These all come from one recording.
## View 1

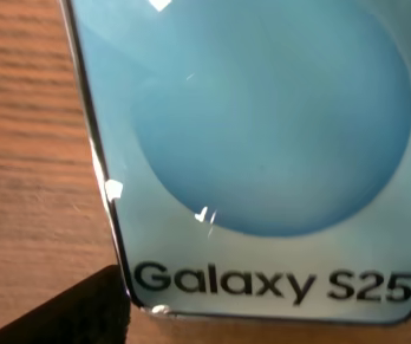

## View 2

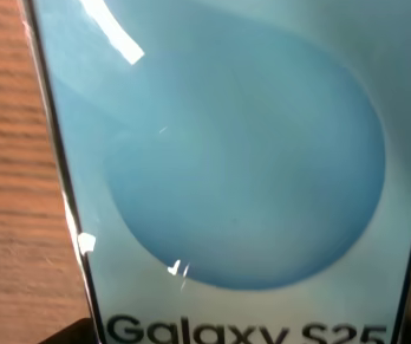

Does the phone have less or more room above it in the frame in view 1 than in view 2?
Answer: less
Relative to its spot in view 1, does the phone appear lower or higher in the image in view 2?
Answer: lower
